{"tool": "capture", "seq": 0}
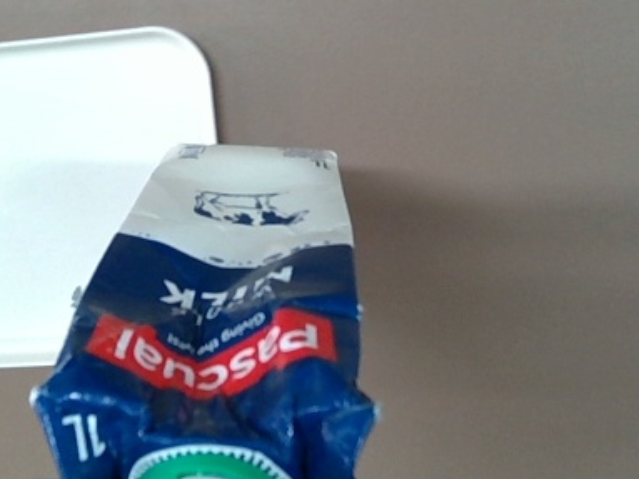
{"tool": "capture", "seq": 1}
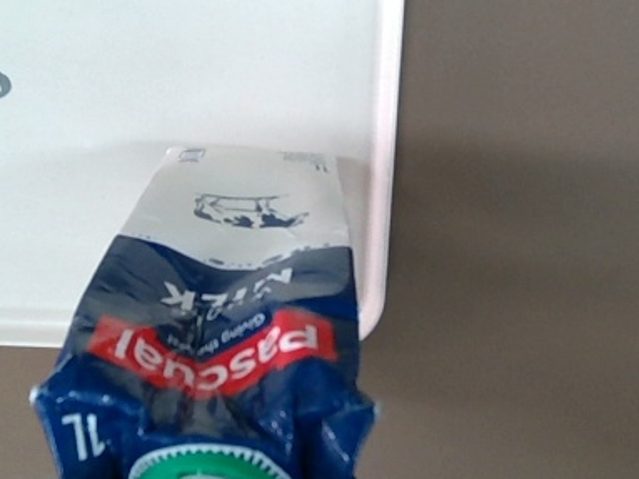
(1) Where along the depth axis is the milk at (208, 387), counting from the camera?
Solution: Around 13.0 cm.
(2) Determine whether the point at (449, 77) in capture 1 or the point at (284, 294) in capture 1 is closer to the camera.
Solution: The closer one is the point at (284, 294) in capture 1.
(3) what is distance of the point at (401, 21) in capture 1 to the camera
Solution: About 29.8 cm from the camera.
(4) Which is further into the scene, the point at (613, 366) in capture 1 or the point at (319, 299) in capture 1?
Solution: The point at (613, 366) in capture 1 is more distant.
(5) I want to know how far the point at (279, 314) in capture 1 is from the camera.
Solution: Roughly 14.5 cm from the viewpoint.
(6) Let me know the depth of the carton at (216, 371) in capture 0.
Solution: Its depth is about 12.6 cm.
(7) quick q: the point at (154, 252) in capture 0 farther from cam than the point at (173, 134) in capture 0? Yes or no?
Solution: No
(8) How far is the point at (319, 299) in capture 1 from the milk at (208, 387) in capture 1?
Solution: About 3.6 cm.
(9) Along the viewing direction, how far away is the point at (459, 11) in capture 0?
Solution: Its depth is about 39.6 cm.
